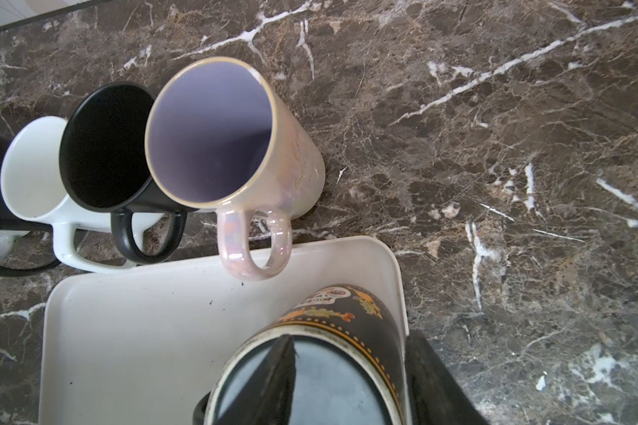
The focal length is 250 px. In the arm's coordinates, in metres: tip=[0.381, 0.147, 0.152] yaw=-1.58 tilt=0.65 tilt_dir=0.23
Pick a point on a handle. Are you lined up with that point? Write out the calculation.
Handle: at (233, 219)
Spot straight below the gripper: (367, 305)
Gap right in the image ≈ -0.078 m
Gap up in the image ≈ 0.051 m
Image right, in the arm's axes = (cos(yaw), sin(yaw)) = (cos(-1.58), sin(-1.58)) = (-0.009, -1.000)
Image up, in the arm's axes = (-sin(yaw), cos(yaw)) = (1.000, -0.009)
Move = gap right * image right + gap up * image up = -0.078 * (-0.009, -1.000) + 0.051 * (1.000, -0.009) = (0.052, 0.078) m
Goal = tip + move = (0.381, 0.147) + (0.052, 0.078) = (0.433, 0.225) m
Distance to move = sqrt(0.052^2 + 0.078^2) = 0.094 m
Lined up (within 0.02 m)? 0.094 >= 0.02, so no
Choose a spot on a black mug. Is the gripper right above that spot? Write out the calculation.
Black mug: at (107, 181)
Spot straight below the gripper: (367, 305)
Gap right in the image ≈ -0.206 m
Gap up in the image ≈ 0.086 m
Image right, in the arm's axes = (cos(yaw), sin(yaw)) = (cos(-1.58), sin(-1.58)) = (-0.009, -1.000)
Image up, in the arm's axes = (-sin(yaw), cos(yaw)) = (1.000, -0.009)
Move = gap right * image right + gap up * image up = -0.206 * (-0.009, -1.000) + 0.086 * (1.000, -0.009) = (0.088, 0.205) m
Goal = tip + move = (0.381, 0.147) + (0.088, 0.205) = (0.469, 0.352) m
Distance to move = sqrt(0.088^2 + 0.205^2) = 0.223 m
Lined up (within 0.02 m)? 0.223 >= 0.02, so no
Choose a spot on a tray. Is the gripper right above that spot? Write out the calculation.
Tray: at (147, 329)
Spot straight below the gripper: (367, 305)
Gap right in the image ≈ -0.239 m
Gap up in the image ≈ -0.041 m
Image right, in the arm's axes = (cos(yaw), sin(yaw)) = (cos(-1.58), sin(-1.58)) = (-0.009, -1.000)
Image up, in the arm's axes = (-sin(yaw), cos(yaw)) = (1.000, -0.009)
Move = gap right * image right + gap up * image up = -0.239 * (-0.009, -1.000) + (-0.041) * (1.000, -0.009) = (-0.039, 0.239) m
Goal = tip + move = (0.381, 0.147) + (-0.039, 0.239) = (0.342, 0.386) m
Distance to move = sqrt((-0.039)^2 + 0.239^2) = 0.242 m
Lined up (within 0.02 m)? 0.242 >= 0.02, so no
